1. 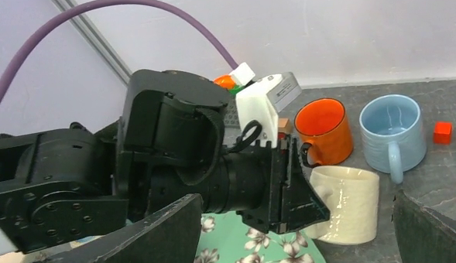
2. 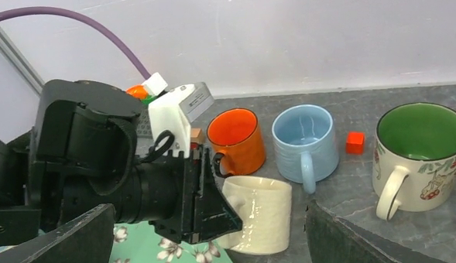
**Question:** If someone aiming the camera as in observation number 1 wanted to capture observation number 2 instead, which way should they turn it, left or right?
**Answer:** right

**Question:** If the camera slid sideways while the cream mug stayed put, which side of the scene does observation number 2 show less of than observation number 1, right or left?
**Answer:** left

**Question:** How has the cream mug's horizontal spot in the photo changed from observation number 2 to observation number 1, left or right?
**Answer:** right

